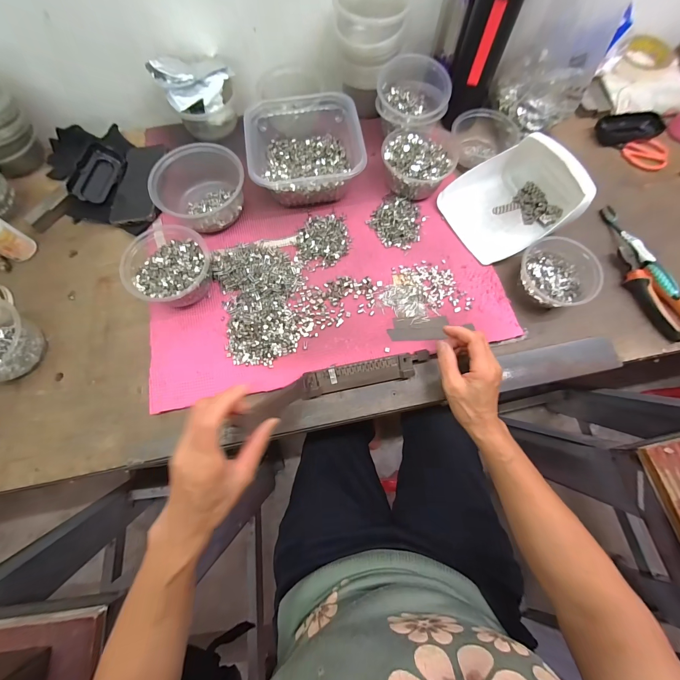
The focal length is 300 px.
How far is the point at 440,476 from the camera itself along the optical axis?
538 mm

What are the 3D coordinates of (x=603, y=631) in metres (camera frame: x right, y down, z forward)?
(0.245, 0.270, 0.282)

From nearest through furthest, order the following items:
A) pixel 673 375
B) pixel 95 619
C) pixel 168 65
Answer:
pixel 95 619 → pixel 168 65 → pixel 673 375

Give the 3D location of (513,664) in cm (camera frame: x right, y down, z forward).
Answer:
(13.9, 25.9, 24.2)

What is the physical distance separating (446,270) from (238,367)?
33.8 cm

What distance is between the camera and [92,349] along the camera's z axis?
1.454ft

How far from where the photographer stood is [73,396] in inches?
16.39

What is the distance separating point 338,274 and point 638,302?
0.45 m

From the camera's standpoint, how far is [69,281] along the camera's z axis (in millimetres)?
479

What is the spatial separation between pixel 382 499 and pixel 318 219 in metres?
0.52

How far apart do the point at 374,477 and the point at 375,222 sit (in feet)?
1.56

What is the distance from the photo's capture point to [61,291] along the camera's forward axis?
0.47 meters

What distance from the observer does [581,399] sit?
91.2 cm

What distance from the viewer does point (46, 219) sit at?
500 mm

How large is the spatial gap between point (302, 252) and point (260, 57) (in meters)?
0.36

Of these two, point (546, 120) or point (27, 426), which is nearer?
point (27, 426)

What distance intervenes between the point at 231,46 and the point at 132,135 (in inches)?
9.54

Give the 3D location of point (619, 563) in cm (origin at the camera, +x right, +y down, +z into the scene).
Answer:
(87.2, 69.7, 94.7)

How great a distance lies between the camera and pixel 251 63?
0.53 meters

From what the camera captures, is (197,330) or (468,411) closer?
(468,411)

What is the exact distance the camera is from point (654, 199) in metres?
0.50

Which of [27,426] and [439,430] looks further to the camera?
[439,430]

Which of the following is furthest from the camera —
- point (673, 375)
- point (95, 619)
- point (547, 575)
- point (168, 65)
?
point (673, 375)
